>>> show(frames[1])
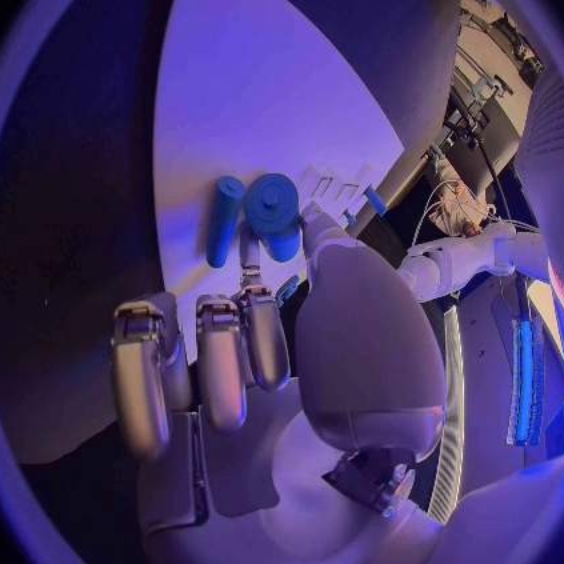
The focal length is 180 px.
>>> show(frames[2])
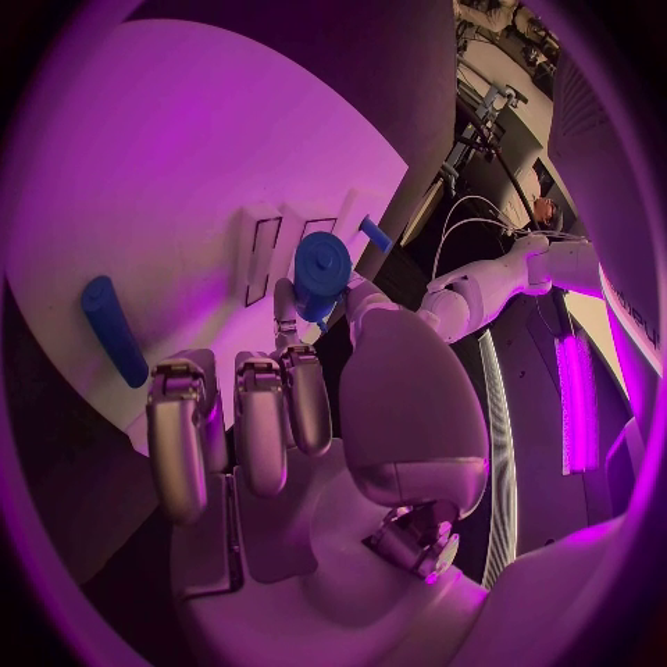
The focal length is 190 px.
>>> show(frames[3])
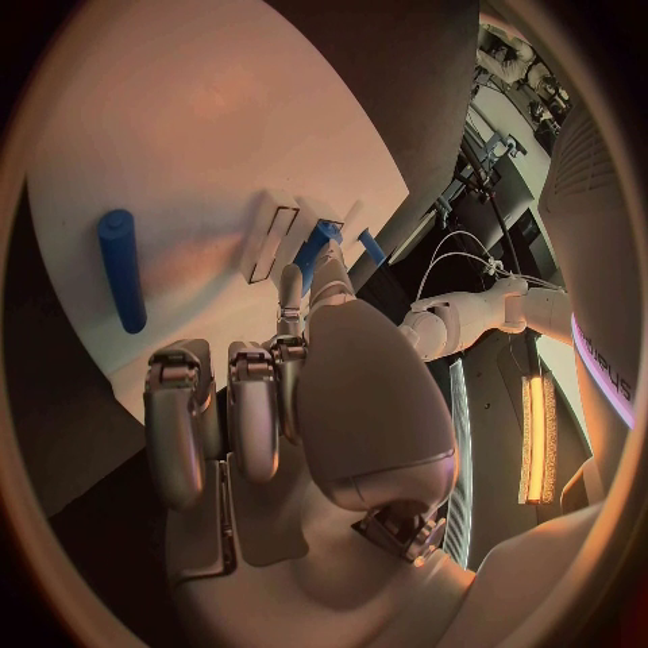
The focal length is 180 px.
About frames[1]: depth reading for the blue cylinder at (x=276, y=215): 10.8 cm
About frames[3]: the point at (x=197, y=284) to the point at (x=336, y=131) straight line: 11.7 cm
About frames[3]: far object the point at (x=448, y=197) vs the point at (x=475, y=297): the point at (x=448, y=197)
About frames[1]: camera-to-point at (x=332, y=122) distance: 10.4 cm
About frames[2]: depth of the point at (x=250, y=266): 10.2 cm
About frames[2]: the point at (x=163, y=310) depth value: 7.6 cm
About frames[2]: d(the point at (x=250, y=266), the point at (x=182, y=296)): 4.2 cm
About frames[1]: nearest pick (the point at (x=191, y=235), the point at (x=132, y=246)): the point at (x=132, y=246)
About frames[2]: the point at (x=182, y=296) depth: 8.4 cm
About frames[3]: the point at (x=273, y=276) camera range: 14.0 cm
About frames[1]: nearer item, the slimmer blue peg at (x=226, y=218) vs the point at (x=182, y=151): the point at (x=182, y=151)
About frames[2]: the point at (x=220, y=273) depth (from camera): 9.9 cm
